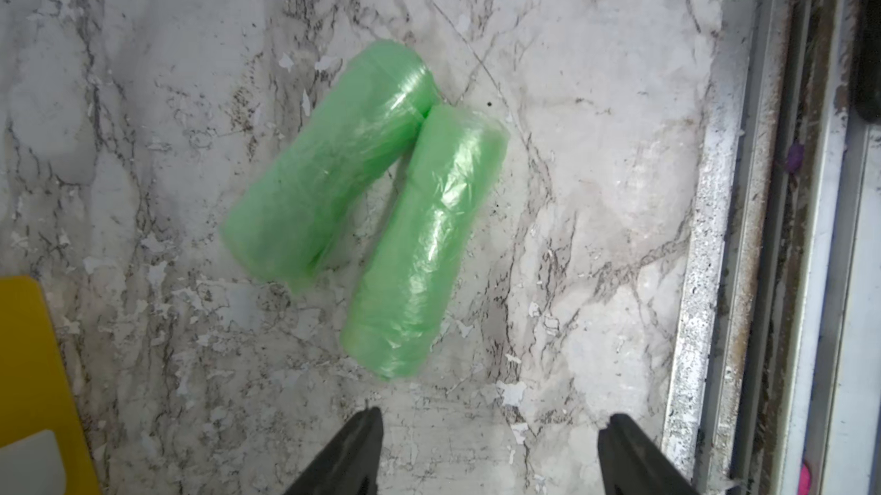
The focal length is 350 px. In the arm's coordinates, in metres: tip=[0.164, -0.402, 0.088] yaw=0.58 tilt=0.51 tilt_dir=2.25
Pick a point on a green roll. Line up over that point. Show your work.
Green roll: at (280, 226)
Where the gripper would land: (495, 343)
Error right in the picture ≈ -0.088 m
Error up in the picture ≈ 0.053 m
Picture right, in the arm's axes = (cos(yaw), sin(yaw)) = (cos(0.58), sin(0.58)) = (0.836, 0.548)
Picture up, in the arm's axes = (-sin(yaw), cos(yaw)) = (-0.548, 0.836)
Move = error right * picture right + error up * picture up = -0.088 * (0.836, 0.548) + 0.053 * (-0.548, 0.836) = (-0.103, -0.004) m
Target = tip + move = (0.164, -0.402) + (-0.103, -0.004) = (0.061, -0.406) m
Distance to move = sqrt((-0.103)^2 + (-0.004)^2) = 0.103 m
Lined up already (within 0.02 m)? 0.103 >= 0.02, so no
